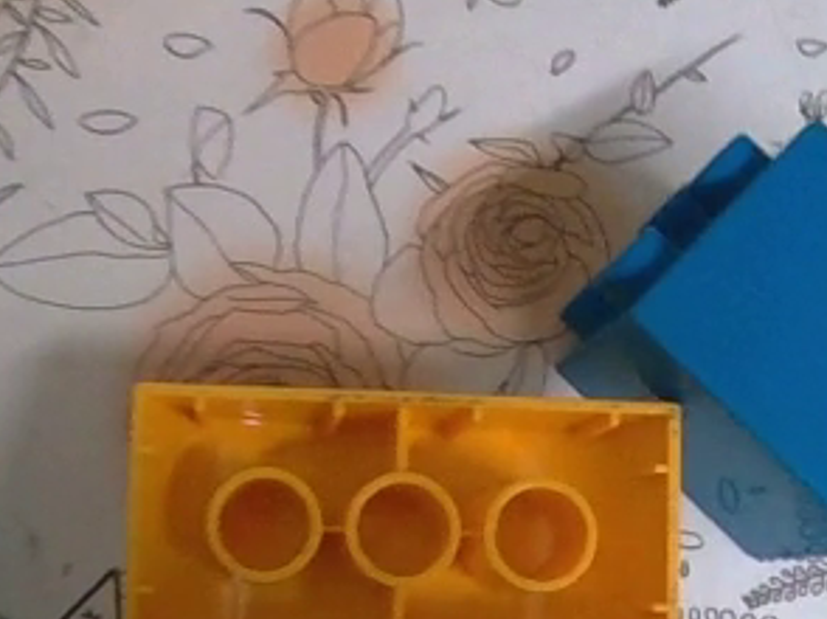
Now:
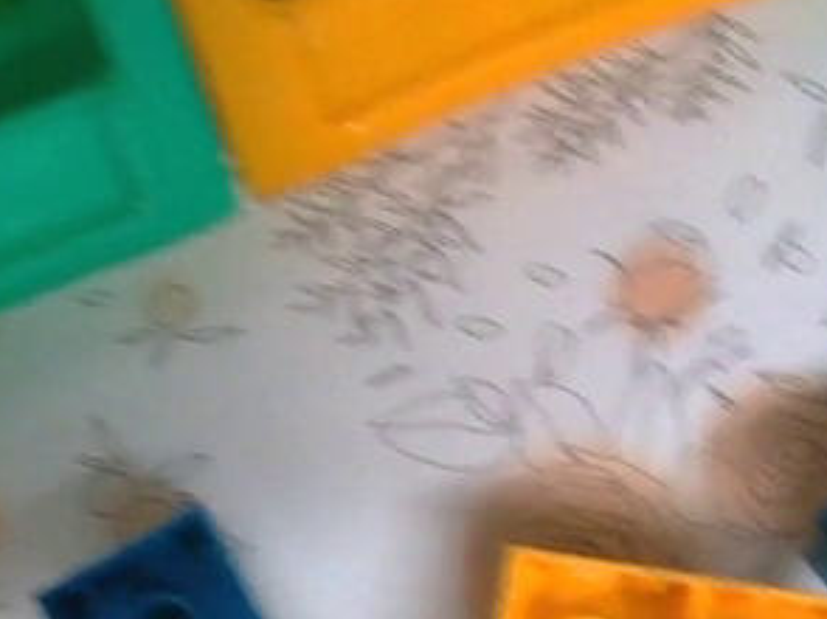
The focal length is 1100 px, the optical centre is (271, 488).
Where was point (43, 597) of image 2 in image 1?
out of view
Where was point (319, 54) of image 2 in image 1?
out of view
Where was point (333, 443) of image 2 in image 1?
out of view
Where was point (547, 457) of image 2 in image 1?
[211, 279]
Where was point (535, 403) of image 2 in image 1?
[190, 212]
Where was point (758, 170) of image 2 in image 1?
out of view
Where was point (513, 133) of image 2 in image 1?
out of view
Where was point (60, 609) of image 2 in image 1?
out of view
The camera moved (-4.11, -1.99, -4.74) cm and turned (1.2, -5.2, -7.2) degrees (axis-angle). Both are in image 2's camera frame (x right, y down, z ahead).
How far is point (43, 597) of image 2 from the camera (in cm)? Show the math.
Match in image 1: out of view, so can't triangulate
Depth ≈ 18.0 cm
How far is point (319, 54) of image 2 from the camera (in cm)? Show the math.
Match in image 1: out of view, so can't triangulate
Depth ≈ 16.4 cm
